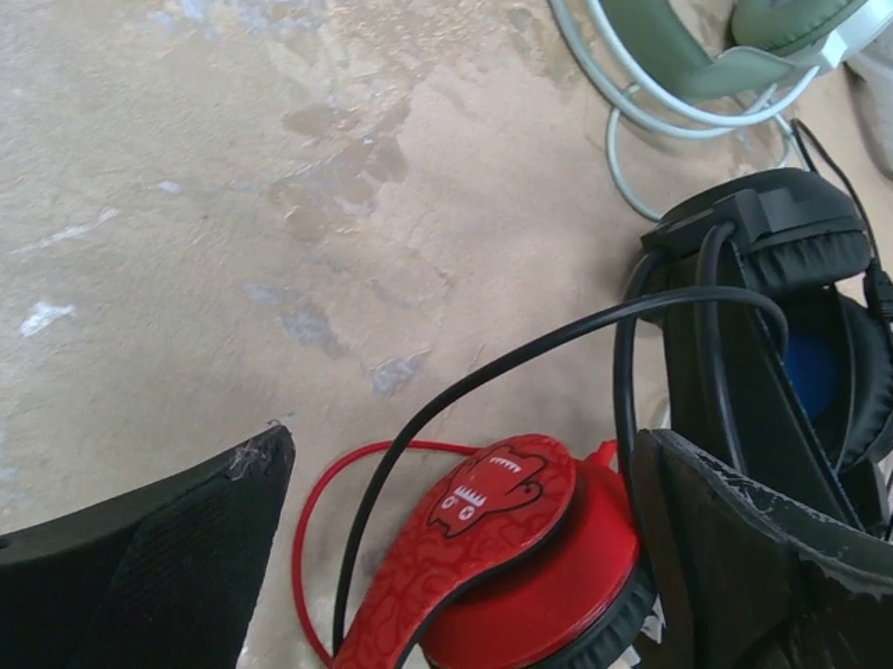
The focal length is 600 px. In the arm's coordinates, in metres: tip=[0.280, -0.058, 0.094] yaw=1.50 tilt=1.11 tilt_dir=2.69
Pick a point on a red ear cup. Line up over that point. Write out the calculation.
Red ear cup: pixel (519, 537)
Where the gripper would land: (342, 436)
Error right in the picture ~ 0.027 m
Error up in the picture ~ -0.028 m
Picture right, in the arm's axes = (cos(yaw), sin(yaw)) = (cos(1.50), sin(1.50)) = (0.071, 0.997)
Picture up, in the arm's axes = (-sin(yaw), cos(yaw)) = (-0.997, 0.071)
Move = error right * picture right + error up * picture up = 0.027 * (0.071, 0.997) + (-0.028) * (-0.997, 0.071) = (0.030, 0.025) m
New position = tip + move = (0.280, -0.058) + (0.030, 0.025) = (0.310, -0.033) m
Distance to move = sqrt(0.030**2 + 0.025**2) = 0.039 m
Already lined up (within 0.02 m)? 0.039 >= 0.02, so no
